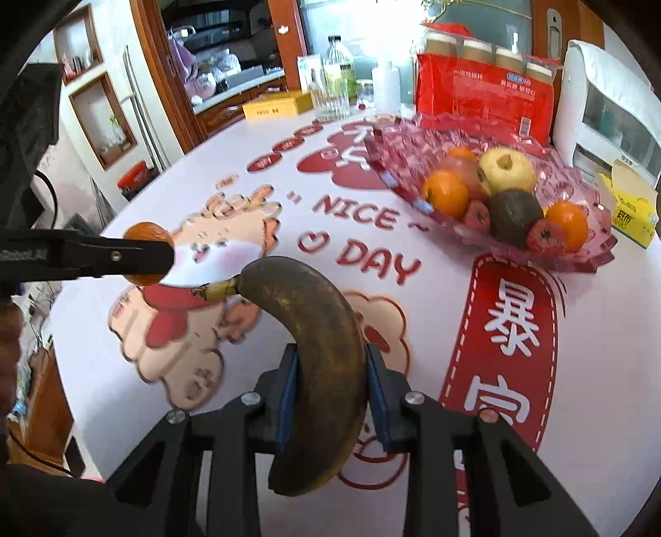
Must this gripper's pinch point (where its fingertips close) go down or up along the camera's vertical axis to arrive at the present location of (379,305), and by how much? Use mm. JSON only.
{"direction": "up", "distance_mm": 20}

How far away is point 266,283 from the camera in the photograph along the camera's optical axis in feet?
0.43

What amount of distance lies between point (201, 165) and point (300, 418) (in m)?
0.51

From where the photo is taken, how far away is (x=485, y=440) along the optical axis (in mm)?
53

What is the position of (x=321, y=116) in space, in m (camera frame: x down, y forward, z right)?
(-0.353, 0.447, -0.021)

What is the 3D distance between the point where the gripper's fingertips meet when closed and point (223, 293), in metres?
0.08

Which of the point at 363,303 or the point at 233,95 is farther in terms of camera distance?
the point at 233,95

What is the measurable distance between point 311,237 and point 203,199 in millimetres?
209

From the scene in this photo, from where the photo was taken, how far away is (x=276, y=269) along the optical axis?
134 mm

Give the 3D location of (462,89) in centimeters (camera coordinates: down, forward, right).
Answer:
(-33.9, 29.5, 22.8)

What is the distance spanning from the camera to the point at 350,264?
0.713 feet

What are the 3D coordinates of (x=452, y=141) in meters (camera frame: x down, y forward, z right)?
(-0.189, 0.266, 0.160)

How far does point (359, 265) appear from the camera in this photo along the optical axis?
0.21 meters

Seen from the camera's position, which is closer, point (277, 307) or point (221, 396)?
point (277, 307)

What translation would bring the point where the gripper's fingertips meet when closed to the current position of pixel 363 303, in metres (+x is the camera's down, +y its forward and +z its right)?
(-0.022, 0.064, 0.023)

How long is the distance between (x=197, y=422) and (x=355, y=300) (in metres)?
0.15

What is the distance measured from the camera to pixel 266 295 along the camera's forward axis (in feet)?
0.42

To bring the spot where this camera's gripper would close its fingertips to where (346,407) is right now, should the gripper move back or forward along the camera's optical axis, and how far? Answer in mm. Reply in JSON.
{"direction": "back", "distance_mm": 41}

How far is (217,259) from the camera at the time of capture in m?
0.25

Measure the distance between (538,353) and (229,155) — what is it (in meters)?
0.55

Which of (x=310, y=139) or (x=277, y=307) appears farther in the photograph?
(x=310, y=139)

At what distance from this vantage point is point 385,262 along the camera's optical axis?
214mm

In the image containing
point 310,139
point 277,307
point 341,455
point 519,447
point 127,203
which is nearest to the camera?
point 519,447

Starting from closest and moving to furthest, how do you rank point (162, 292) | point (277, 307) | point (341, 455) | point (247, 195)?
point (341, 455), point (277, 307), point (162, 292), point (247, 195)

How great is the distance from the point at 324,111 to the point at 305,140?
0.12 metres

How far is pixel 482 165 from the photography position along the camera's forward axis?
220 millimetres

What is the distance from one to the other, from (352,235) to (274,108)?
0.51 metres
